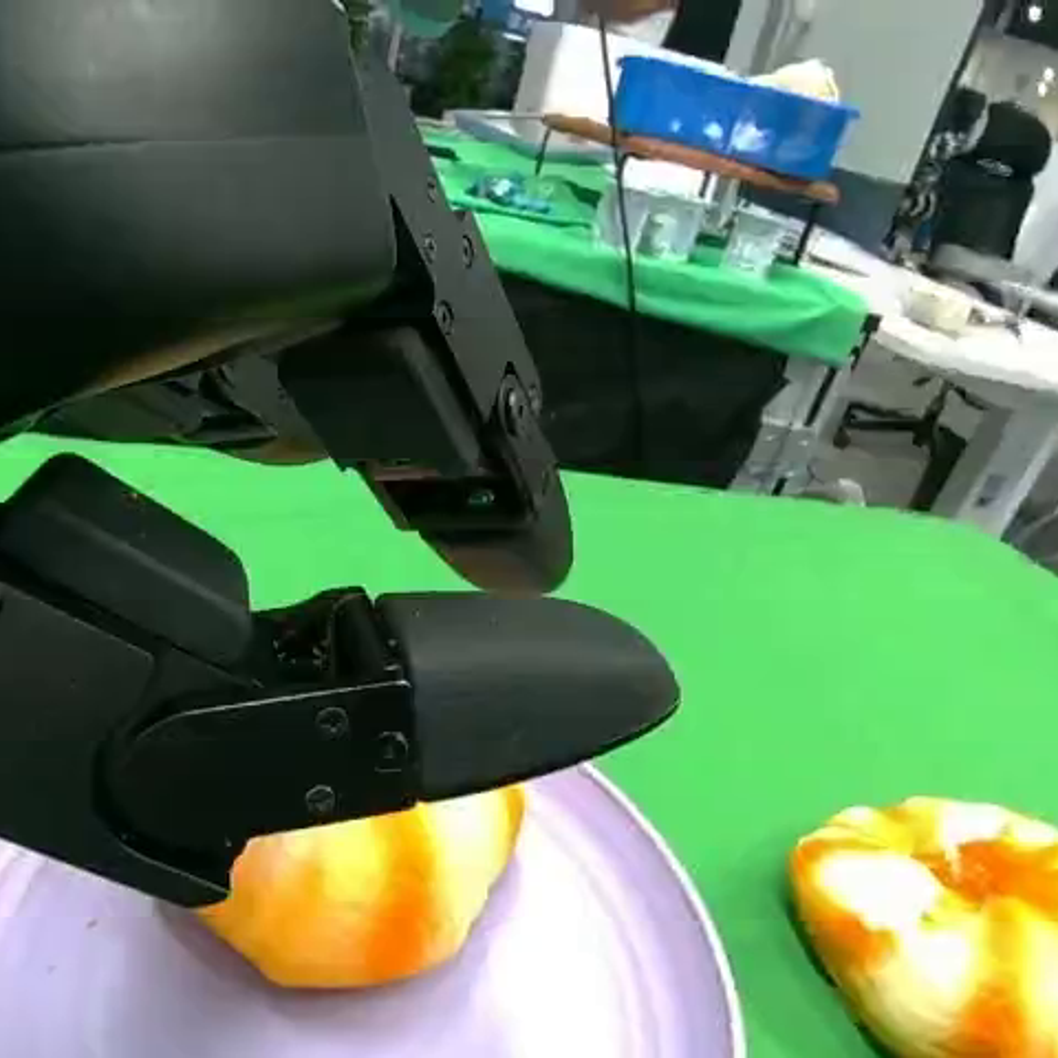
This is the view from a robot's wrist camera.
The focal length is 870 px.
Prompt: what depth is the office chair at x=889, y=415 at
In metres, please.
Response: 3.041 m

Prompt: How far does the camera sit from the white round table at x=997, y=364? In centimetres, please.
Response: 93.8 cm

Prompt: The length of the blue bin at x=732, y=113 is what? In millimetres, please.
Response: 234 mm

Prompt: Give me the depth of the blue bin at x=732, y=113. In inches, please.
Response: 33.8 in

